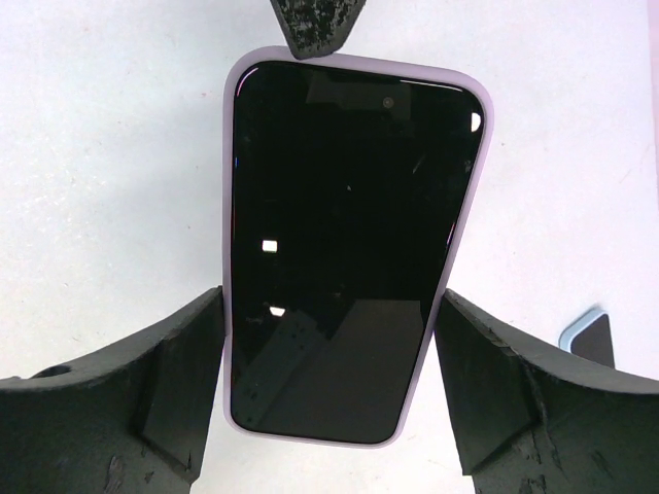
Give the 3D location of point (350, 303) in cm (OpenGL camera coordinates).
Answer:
(0.6, -1.8, -13.7)

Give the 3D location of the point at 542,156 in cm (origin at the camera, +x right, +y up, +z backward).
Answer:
(19.5, 8.7, -37.5)

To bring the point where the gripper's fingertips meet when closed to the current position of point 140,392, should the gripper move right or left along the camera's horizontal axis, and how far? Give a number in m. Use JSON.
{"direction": "left", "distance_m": 0.037}

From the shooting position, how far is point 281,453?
30.7 cm

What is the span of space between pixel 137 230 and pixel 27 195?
0.06 m

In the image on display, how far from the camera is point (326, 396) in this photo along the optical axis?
6.10 inches

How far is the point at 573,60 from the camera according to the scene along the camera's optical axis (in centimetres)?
37.1

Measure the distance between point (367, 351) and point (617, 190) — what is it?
42.3cm

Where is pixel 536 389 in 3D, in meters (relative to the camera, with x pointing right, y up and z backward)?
(0.036, -0.025, -0.071)

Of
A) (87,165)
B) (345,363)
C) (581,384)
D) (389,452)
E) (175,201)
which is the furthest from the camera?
(389,452)

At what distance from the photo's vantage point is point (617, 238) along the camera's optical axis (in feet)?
1.47

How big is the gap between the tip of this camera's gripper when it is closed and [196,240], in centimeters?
13.7

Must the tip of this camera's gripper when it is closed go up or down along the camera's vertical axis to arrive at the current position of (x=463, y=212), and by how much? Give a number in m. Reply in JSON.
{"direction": "up", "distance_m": 0.028}

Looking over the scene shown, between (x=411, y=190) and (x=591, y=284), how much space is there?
1.371ft

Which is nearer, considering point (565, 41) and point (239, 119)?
point (239, 119)

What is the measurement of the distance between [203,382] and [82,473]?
5.1cm

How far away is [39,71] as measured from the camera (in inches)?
8.09

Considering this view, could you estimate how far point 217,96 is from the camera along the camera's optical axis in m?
0.24

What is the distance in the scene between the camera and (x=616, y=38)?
1.277 feet

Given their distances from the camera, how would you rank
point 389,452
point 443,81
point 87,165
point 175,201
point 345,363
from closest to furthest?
1. point 443,81
2. point 345,363
3. point 87,165
4. point 175,201
5. point 389,452

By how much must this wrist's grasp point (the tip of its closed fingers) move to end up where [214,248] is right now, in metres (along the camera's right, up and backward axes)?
(-0.076, 0.018, -0.110)

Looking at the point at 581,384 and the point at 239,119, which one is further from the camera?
the point at 239,119

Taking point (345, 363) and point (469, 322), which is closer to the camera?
point (469, 322)

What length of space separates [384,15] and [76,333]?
0.29 m

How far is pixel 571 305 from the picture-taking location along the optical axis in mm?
432

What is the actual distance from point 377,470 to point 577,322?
27.3cm

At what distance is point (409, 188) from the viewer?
12.0cm
